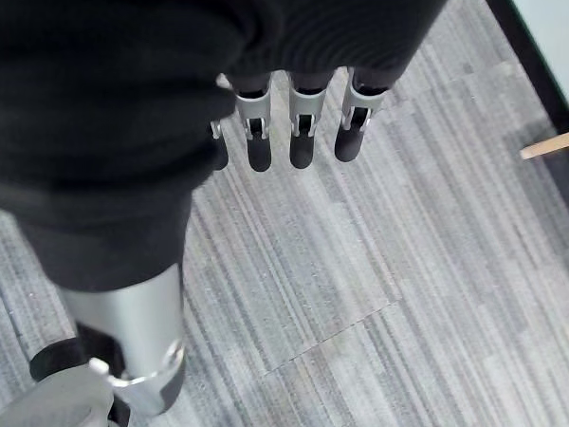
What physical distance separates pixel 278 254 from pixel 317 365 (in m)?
0.189

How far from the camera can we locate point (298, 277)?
1.639ft

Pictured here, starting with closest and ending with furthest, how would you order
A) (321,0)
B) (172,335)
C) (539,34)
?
(321,0), (172,335), (539,34)

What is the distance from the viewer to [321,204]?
1.739 ft

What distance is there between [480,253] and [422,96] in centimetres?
31.5

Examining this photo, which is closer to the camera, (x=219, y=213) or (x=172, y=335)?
(x=172, y=335)

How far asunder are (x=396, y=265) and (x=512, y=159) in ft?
1.075

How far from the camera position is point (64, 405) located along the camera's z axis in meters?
0.221

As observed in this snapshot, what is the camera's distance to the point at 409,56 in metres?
0.081

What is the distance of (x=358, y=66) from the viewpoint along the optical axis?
7.9 centimetres

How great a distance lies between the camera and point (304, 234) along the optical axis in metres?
0.515

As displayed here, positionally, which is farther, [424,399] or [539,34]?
[539,34]

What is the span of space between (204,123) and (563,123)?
865 millimetres

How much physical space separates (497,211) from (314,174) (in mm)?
358

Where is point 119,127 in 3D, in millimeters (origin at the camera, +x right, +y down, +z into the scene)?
(-25, -13, 44)

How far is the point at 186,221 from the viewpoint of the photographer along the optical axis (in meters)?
0.064

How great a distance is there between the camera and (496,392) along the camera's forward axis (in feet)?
1.763

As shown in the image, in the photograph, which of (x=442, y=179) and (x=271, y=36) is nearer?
(x=271, y=36)

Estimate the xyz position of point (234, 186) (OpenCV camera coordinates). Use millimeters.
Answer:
(-85, -46, 507)

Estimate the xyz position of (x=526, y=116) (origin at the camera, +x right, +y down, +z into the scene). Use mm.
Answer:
(491, -197, 646)

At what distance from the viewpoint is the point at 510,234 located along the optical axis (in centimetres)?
59.0

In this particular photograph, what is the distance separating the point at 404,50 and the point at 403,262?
1.686 ft

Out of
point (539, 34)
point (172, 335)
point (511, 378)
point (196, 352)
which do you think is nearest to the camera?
point (172, 335)
